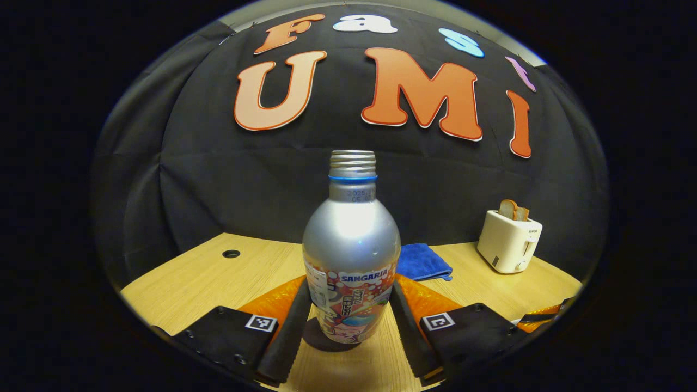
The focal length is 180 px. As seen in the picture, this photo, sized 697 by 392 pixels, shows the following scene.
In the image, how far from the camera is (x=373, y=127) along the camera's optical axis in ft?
1.283

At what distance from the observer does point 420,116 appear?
1.202 ft

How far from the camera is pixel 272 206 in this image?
0.473 meters

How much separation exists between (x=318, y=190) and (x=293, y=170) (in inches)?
3.56

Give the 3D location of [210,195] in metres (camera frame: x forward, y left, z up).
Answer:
(0.470, 0.481, 0.018)

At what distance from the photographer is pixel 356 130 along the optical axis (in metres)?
0.397

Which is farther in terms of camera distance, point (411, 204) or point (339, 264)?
point (411, 204)

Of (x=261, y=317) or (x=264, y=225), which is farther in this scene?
(x=264, y=225)

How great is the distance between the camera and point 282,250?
1.544ft

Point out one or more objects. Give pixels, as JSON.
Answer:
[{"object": "silver water bottle", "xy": [351, 256]}]

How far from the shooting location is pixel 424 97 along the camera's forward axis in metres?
0.349

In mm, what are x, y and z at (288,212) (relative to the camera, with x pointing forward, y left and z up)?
(477, 171, -42)

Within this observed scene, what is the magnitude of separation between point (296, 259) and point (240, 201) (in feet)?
0.887

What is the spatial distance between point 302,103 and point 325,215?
42.5 cm

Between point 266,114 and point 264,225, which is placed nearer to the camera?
point 266,114

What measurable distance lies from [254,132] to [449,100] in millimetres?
560

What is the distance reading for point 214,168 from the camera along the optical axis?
445 mm

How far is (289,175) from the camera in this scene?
44.1cm
